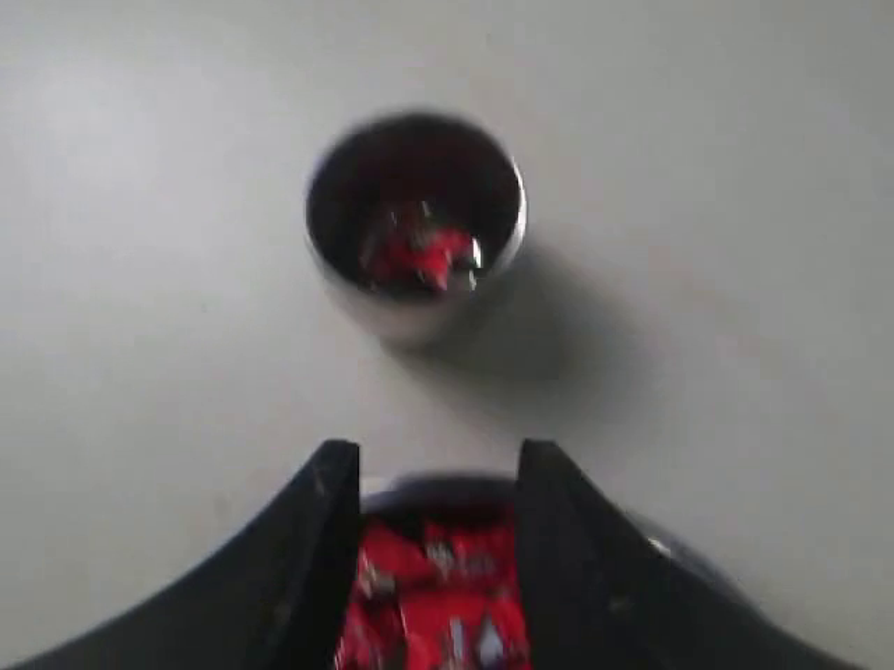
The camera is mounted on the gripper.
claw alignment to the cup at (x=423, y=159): Left by 5 mm, up by 38 mm
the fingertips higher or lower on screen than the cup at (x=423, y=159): Lower
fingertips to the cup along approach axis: 127 mm
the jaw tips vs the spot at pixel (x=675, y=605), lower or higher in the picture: Higher
